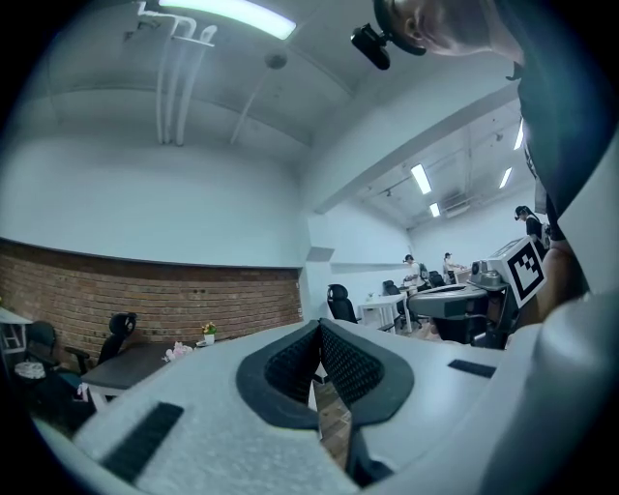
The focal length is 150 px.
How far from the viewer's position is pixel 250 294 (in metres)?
1.371

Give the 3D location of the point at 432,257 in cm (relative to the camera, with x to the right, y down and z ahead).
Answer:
(436.3, 38.2, 445.0)

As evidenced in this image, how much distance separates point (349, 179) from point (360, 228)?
64.49 inches

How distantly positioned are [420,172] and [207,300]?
3625 mm

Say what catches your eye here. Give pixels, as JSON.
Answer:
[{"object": "table", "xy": [131, 363]}]

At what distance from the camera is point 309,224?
5.637 ft

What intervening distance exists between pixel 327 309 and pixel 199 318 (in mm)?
1334

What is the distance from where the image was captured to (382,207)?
374.7 cm

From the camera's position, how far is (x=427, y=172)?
2488 mm

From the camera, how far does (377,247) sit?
3180mm

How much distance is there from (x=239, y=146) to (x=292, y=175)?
897 mm

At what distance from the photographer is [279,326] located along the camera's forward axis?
1433 mm

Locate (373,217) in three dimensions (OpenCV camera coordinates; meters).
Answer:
(1.585, -0.789, 3.610)

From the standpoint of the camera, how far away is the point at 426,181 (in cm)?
239.8

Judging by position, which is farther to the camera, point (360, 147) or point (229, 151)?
point (229, 151)

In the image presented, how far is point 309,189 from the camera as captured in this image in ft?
6.330

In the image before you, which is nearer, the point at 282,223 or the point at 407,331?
the point at 282,223

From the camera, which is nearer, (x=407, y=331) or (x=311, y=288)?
(x=311, y=288)
